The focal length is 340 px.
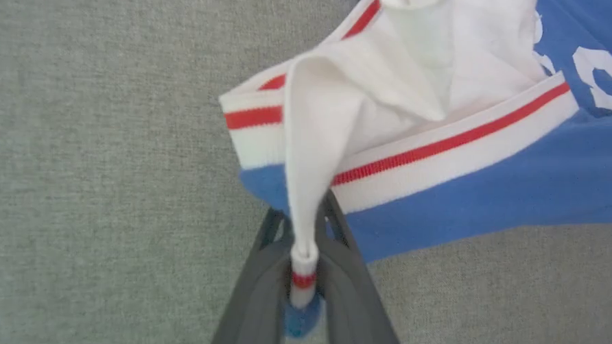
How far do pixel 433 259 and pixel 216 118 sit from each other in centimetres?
11.8

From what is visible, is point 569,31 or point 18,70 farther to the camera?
point 569,31

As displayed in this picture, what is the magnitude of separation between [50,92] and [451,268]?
0.607 feet

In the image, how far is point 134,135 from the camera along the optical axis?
126 millimetres

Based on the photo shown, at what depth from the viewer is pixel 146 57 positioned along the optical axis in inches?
5.09

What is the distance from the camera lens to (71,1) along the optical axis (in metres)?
0.125

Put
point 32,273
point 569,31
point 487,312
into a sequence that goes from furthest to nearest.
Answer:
point 569,31 > point 487,312 > point 32,273

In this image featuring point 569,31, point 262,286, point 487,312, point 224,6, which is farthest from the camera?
point 569,31

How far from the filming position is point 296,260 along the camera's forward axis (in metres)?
0.076

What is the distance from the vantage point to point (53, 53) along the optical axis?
121 millimetres

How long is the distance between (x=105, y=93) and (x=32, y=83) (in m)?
0.024

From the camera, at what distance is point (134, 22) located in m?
0.130

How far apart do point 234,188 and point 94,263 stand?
0.055 meters

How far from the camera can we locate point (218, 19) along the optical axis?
13.9cm

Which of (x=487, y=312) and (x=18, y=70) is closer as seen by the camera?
(x=18, y=70)

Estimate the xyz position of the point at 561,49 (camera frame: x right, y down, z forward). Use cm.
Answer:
(15.8, -7.5, 19.6)

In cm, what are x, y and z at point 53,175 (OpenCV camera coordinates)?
(-8.9, 0.1, 12.0)

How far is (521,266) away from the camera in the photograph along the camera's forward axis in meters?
0.181

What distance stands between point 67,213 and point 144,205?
25 mm

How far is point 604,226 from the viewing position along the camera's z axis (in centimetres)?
20.6

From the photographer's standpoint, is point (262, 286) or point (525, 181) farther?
point (525, 181)

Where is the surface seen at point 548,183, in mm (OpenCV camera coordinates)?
(117, 6, 159)

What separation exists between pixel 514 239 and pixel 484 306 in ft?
0.129
